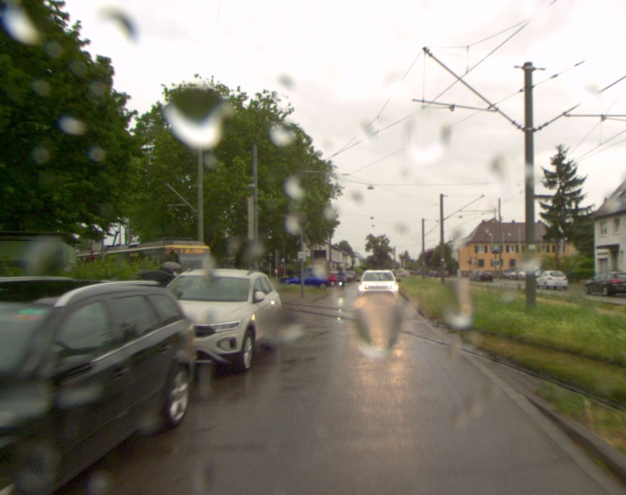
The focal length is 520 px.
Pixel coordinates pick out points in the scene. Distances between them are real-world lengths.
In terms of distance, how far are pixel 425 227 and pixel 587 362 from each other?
4868 cm

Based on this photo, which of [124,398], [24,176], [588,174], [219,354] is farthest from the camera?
[588,174]

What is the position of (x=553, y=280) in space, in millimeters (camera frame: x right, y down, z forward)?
(18980, 2544, 38425)

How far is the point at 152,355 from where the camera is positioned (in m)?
4.93

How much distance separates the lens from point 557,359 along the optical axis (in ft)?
26.6

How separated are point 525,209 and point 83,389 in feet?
40.7

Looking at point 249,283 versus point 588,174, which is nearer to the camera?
point 249,283

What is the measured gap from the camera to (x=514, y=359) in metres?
8.28

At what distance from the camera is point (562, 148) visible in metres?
54.6

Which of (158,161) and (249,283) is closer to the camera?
(249,283)

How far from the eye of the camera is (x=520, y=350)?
9253 mm

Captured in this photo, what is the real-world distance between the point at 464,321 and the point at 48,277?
9.68 metres

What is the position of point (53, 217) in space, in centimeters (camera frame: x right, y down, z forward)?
(-872, -97, 1986)

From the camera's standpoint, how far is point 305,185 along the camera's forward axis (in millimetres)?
44329

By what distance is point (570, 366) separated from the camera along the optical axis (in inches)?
298

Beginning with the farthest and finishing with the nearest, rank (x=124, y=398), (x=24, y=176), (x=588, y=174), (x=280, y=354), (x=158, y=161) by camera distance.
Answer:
(x=588, y=174)
(x=158, y=161)
(x=24, y=176)
(x=280, y=354)
(x=124, y=398)

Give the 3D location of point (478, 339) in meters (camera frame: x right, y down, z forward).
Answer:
(3.60, 1.97, 10.73)

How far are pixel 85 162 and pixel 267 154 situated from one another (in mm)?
33044

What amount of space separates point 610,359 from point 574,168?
51.8 m

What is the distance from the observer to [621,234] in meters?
41.9

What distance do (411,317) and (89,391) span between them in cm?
1381

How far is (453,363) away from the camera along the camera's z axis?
8.54m
